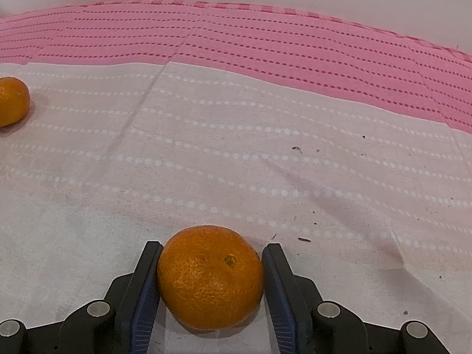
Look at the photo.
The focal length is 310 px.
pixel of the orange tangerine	[210, 277]
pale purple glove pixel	pale purple glove not found
